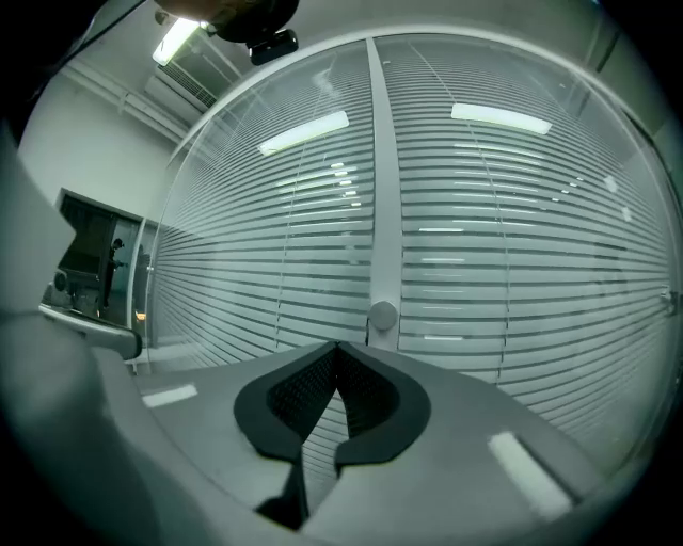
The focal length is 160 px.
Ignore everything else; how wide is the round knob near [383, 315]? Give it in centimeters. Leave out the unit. 3.1
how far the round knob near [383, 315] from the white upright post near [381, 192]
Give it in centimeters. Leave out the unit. 15.1
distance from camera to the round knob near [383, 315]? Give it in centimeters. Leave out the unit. 16.5
